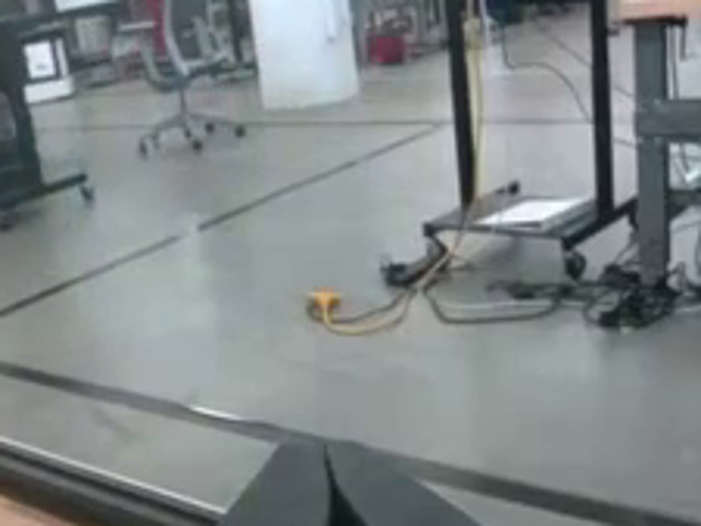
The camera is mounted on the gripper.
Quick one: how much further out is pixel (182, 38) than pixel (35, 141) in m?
Approximately 0.96 metres
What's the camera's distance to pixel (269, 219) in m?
Approximately 4.28 metres
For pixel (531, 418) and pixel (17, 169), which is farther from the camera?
Pixel (17, 169)
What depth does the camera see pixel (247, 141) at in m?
Approximately 5.79 metres
